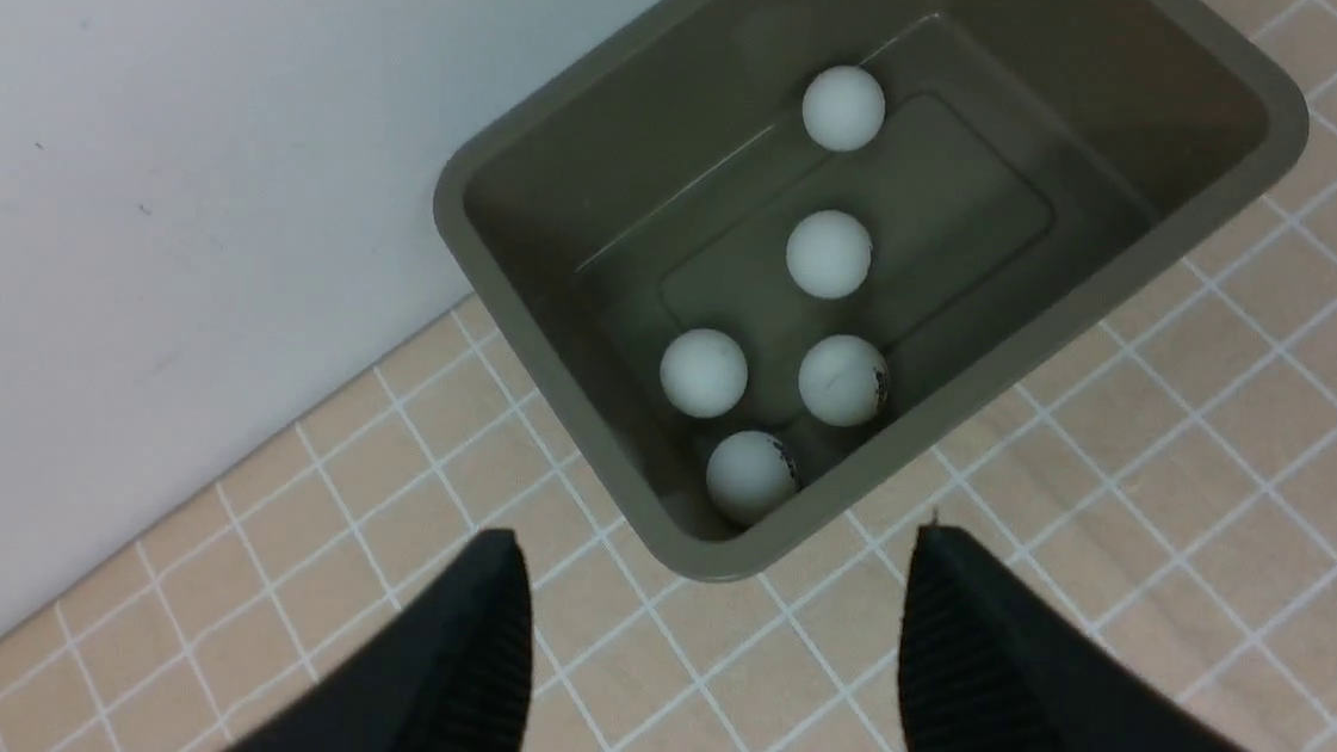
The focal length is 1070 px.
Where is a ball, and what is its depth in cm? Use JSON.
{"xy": [843, 97], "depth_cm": 51.3}
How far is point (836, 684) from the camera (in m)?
0.451
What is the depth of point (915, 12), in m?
0.558
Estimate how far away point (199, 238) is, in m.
0.429
